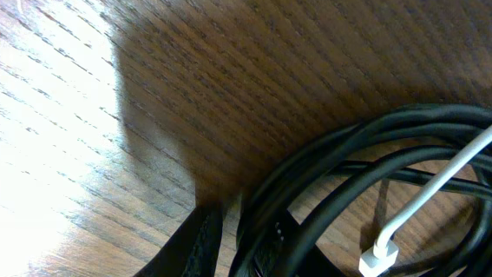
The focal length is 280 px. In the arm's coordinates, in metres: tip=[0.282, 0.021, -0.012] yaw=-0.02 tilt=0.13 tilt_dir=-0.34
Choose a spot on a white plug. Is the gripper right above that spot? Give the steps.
White plug: pixel (374, 264)
Going straight down, the gripper lands at: (236, 220)
Offset right in the image ≈ 0.054 m
Offset up in the image ≈ -0.026 m
Image right, in the arm's axes = (cos(yaw), sin(yaw)) = (cos(-0.02), sin(-0.02)) = (1.000, -0.020)
Image up, in the arm's axes = (-sin(yaw), cos(yaw)) = (0.020, 1.000)
Move = offset right × image right + offset up × image up = 0.054 × (1.000, -0.020) + (-0.026) × (0.020, 1.000) = (0.053, -0.027) m
New position = tip + move = (0.282, 0.021) + (0.053, -0.027) = (0.335, -0.006) m
Length of the move = √(0.053² + (-0.027)²) = 0.059 m
Lined up (within 0.02 m)? 0.059 ≥ 0.02, so no
